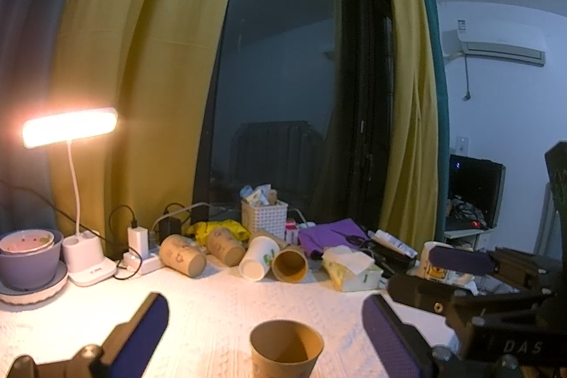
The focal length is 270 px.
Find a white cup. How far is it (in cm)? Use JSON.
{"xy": [254, 267], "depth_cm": 52.2}
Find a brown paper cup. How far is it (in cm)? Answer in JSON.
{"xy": [286, 348], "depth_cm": 27.9}
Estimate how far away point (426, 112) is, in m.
1.03
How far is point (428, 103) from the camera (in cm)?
102.0
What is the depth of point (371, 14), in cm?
97.4
